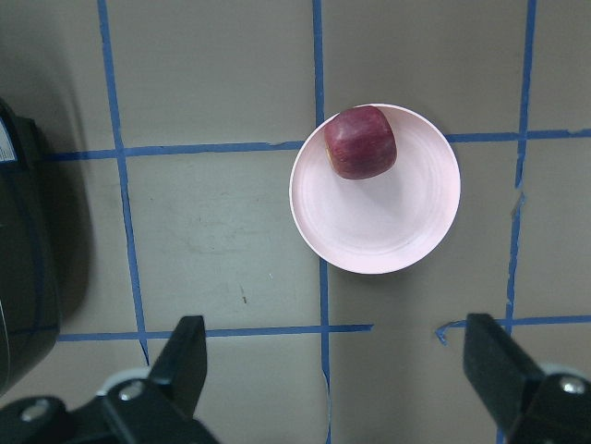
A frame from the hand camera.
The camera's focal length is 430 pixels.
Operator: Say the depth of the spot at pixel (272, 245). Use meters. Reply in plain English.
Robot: Roughly 0.541 m.
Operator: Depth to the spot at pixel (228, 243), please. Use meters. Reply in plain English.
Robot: The spot at pixel (228, 243) sits about 0.540 m away.
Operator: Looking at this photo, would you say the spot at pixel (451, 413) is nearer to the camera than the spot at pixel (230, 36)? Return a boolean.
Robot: False
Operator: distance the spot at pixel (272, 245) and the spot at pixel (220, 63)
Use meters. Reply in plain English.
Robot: Straight line: 0.224 m.
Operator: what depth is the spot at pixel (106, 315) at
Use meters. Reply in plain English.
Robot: Somewhere near 0.560 m.
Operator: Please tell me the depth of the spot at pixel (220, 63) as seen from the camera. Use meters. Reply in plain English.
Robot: About 0.495 m.
